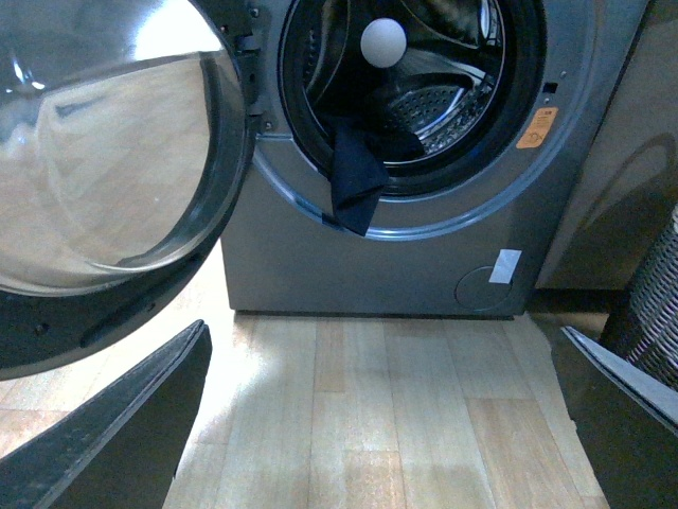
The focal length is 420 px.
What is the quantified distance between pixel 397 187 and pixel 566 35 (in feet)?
1.048

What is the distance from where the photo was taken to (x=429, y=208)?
2.458 feet

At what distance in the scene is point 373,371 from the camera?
2.639 feet

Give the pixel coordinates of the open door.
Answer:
(105,158)

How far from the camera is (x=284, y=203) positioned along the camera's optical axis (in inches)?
28.90

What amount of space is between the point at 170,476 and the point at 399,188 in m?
0.685

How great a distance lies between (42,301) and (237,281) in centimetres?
49.6

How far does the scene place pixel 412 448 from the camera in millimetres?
685

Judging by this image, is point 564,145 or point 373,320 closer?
point 564,145

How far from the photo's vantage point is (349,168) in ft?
2.238

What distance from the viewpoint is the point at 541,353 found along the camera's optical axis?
0.855 m

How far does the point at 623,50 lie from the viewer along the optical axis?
583 mm

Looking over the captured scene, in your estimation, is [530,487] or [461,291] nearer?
[530,487]

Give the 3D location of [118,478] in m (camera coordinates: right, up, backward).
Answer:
(-0.036, -0.035, -0.068)

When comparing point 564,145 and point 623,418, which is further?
point 564,145

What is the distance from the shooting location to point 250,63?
0.569 metres

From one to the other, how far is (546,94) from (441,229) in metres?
0.270

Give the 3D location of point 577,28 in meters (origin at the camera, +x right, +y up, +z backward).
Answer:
(0.324, 0.315, -0.567)
